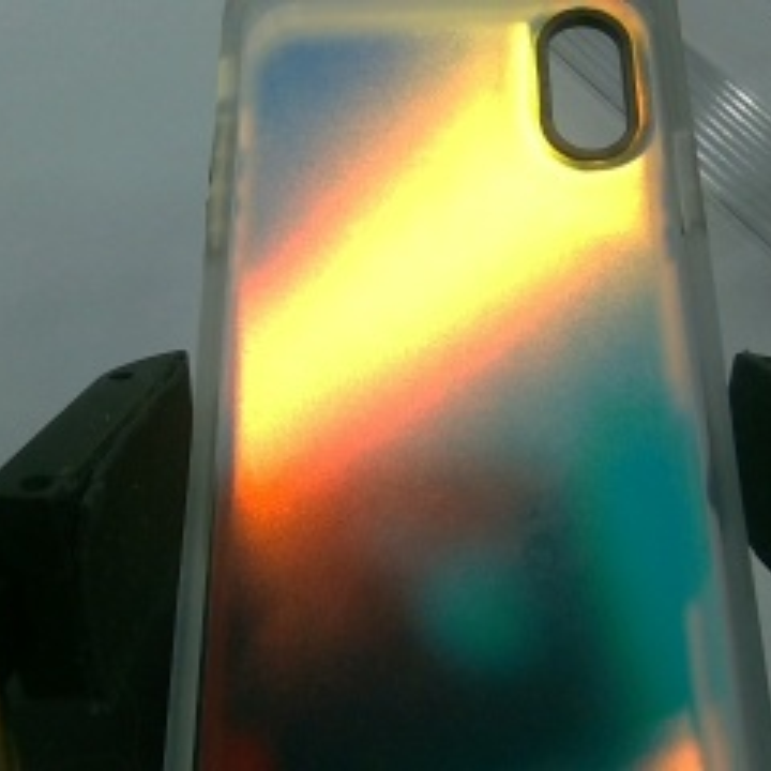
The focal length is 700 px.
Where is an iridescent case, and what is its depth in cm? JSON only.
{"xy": [454, 595], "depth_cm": 8.1}
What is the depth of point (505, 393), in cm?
8.6
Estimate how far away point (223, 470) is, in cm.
8.6
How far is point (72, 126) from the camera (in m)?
0.213
